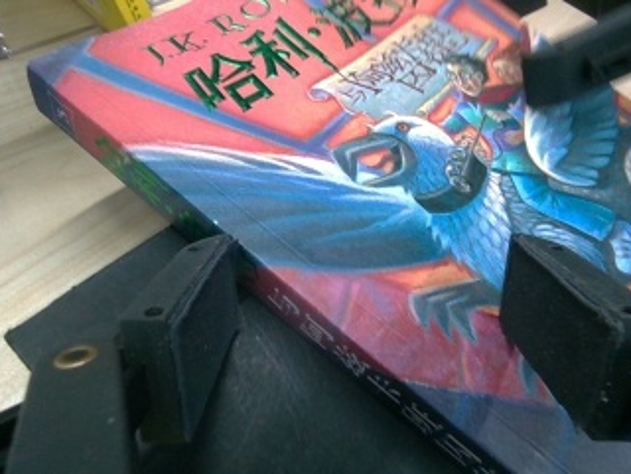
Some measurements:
distance from camera to the spot at column 284, row 352 - 11 centimeters
depth of the spot at column 523, row 342 - 8 centimeters
the spot at column 172, row 453 observed depth - 8 centimeters
viewer distance to the spot at column 117, row 299 - 10 centimeters
closest between the spot at column 428, row 289 and the spot at column 304, row 78 - The spot at column 428, row 289
the spot at column 357, row 113 distance from lens - 14 centimeters
distance from the spot at column 357, row 113 to the spot at column 284, row 352 - 8 centimeters
